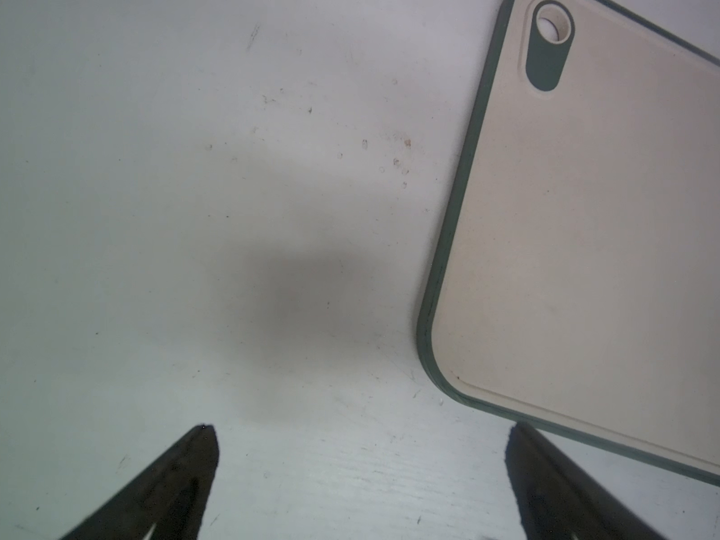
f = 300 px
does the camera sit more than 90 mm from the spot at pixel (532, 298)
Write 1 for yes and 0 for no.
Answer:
1
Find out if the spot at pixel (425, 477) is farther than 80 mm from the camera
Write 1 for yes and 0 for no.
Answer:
1
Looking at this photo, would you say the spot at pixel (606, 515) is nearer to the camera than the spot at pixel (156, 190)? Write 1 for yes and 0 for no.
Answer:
1
